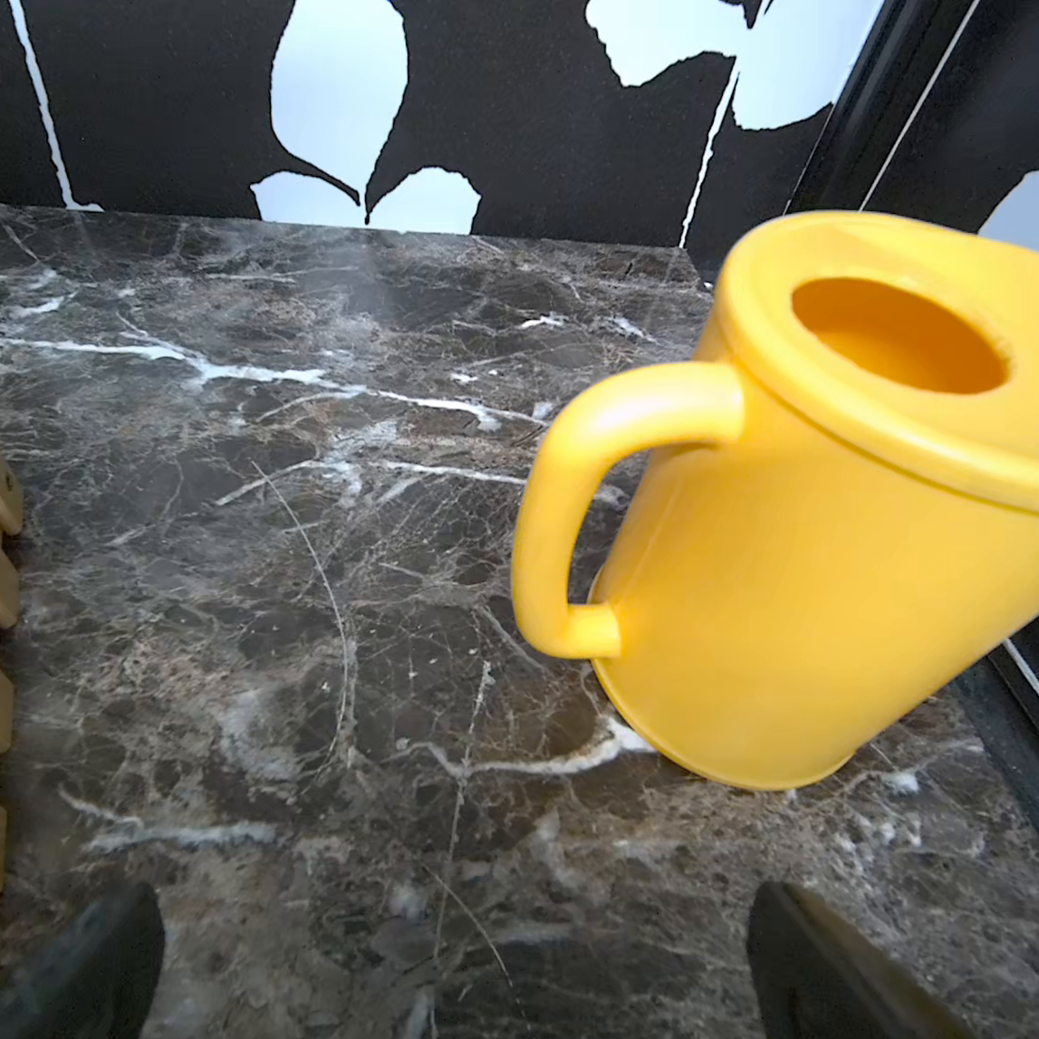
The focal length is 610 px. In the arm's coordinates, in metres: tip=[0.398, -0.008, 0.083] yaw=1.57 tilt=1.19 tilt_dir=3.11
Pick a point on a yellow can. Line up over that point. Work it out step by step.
Yellow can: at (928, 428)
Spot straight below the gripper: (425, 989)
Error right in the image ≈ 0.076 m
Error up in the image ≈ 0.057 m
Image right, in the arm's axes = (cos(yaw), sin(yaw)) = (cos(1.57), sin(1.57)) = (0.001, 1.000)
Image up, in the arm's axes = (-sin(yaw), cos(yaw)) = (-1.000, 0.001)
Move = error right × image right + error up × image up = 0.076 × (0.001, 1.000) + 0.057 × (-1.000, 0.001) = (-0.057, 0.076) m
Goal = tip + move = (0.398, -0.008) + (-0.057, 0.076) = (0.341, 0.068) m
Distance to move = √((-0.057)² + 0.076²) = 0.095 m
Lined up before the move (within 0.02 m)? 0.095 ≥ 0.02, so no
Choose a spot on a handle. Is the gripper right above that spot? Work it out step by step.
Handle: at (656, 405)
Spot straight below the gripper: (425, 989)
Error right in the image ≈ 0.039 m
Error up in the image ≈ 0.079 m
Image right, in the arm's axes = (cos(yaw), sin(yaw)) = (cos(1.57), sin(1.57)) = (0.001, 1.000)
Image up, in the arm's axes = (-sin(yaw), cos(yaw)) = (-1.000, 0.001)
Move = error right × image right + error up × image up = 0.039 × (0.001, 1.000) + 0.079 × (-1.000, 0.001) = (-0.079, 0.039) m
Goal = tip + move = (0.398, -0.008) + (-0.079, 0.039) = (0.319, 0.031) m
Distance to move = √((-0.079)² + 0.039²) = 0.088 m
Lined up (within 0.02 m)? 0.088 ≥ 0.02, so no
